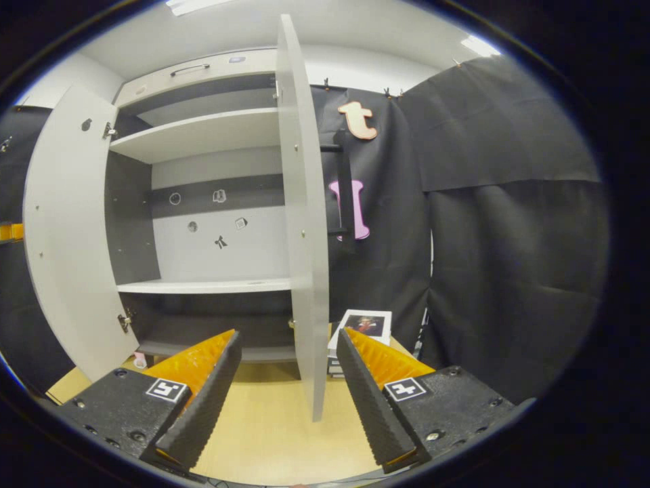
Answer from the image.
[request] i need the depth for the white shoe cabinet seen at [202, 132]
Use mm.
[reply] 414 millimetres, roughly.
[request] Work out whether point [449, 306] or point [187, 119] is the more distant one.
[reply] Point [449, 306], I'd say.
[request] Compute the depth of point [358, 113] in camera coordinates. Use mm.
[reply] Around 981 millimetres.
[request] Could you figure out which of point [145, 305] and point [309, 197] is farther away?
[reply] Point [145, 305], it's more distant.
